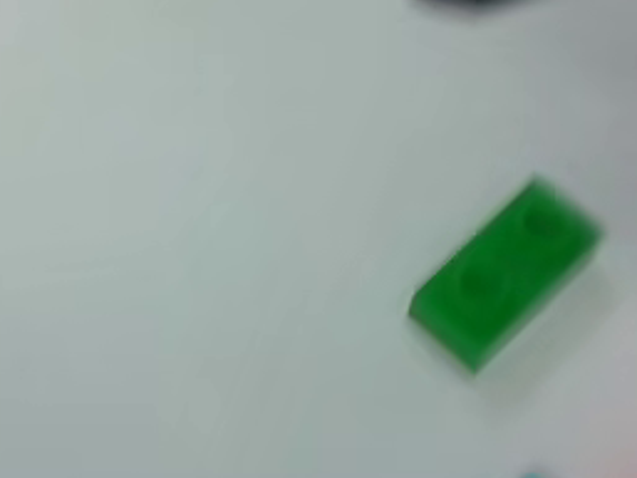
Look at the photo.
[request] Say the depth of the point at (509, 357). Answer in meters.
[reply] approximately 0.261 m
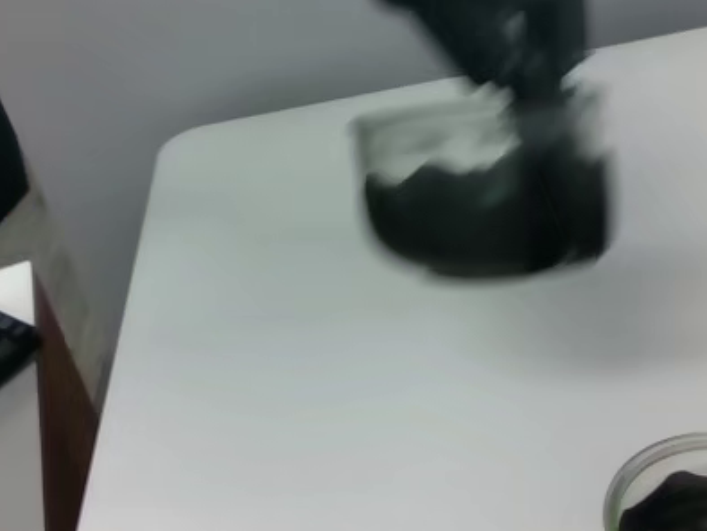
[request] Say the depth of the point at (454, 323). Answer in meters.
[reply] approximately 0.523 m
